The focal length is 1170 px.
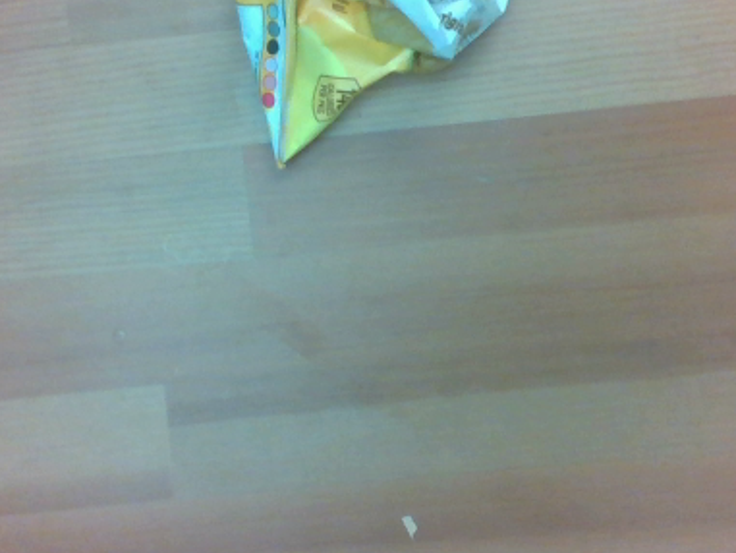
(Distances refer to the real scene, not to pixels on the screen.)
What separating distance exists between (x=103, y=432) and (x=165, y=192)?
9.0 cm

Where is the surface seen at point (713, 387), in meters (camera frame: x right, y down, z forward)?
(0.121, 0.039, 0.421)

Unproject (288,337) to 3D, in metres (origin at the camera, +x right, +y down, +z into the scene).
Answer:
(-0.029, 0.022, 0.423)

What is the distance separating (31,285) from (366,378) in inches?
4.97

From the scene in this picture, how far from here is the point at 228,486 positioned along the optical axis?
0.427m

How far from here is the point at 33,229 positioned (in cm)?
42.5

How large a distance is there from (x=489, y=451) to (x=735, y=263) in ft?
0.357

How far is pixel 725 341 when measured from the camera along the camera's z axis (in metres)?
0.420

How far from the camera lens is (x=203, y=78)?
1.378ft

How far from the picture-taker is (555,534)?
1.393 feet

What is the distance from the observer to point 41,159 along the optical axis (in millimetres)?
423

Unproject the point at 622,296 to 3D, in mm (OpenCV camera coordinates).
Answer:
(90, 7, 420)

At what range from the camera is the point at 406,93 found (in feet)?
1.371

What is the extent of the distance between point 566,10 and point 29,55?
195mm

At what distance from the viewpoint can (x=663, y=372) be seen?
42.1cm

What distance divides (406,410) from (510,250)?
0.068 meters

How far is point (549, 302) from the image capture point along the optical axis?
420 millimetres

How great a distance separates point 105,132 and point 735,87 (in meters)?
0.226
